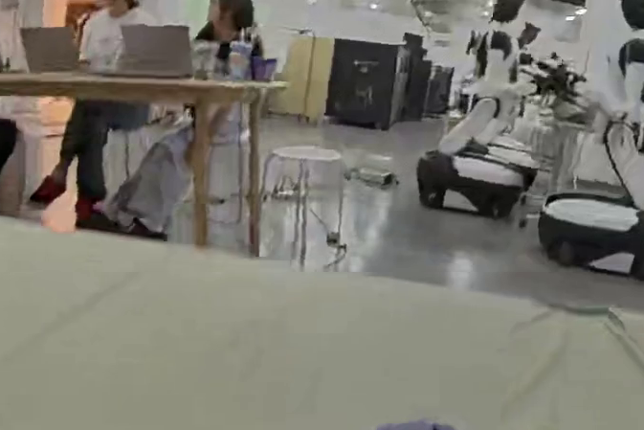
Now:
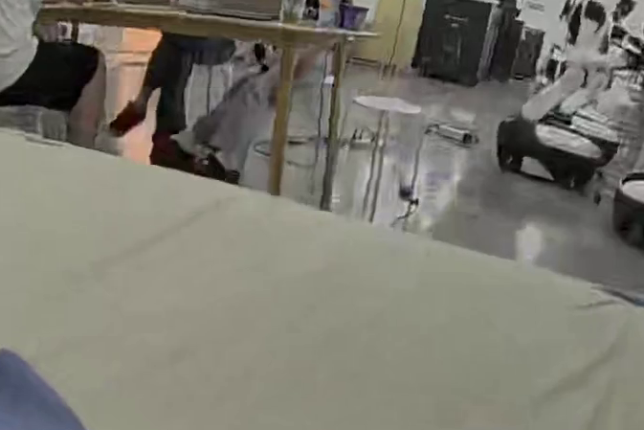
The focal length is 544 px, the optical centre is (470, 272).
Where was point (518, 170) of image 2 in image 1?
[441, 206]
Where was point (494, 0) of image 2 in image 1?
[401, 42]
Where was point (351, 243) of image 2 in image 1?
[289, 288]
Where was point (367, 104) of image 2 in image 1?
[286, 156]
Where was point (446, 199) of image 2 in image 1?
[373, 241]
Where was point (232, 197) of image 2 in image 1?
[163, 256]
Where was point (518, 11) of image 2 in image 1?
[424, 50]
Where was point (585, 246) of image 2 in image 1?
[515, 270]
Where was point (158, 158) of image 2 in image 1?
[84, 225]
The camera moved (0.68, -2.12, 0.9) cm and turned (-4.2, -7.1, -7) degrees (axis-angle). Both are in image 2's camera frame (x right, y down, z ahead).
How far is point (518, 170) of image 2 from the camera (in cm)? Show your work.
In image 1: (441, 206)
Lens distortion: small
Without the rotation = (441, 206) rotated by (4.2, 7.1, 7) degrees = (519, 166)
Parallax in y = 166 - 170 = -4 px, too small to triangulate
Estimated depth ≈ 359.1 cm
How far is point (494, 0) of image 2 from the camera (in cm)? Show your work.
In image 1: (401, 42)
Lens distortion: too large to triangulate
Estimated depth ≈ 710.3 cm
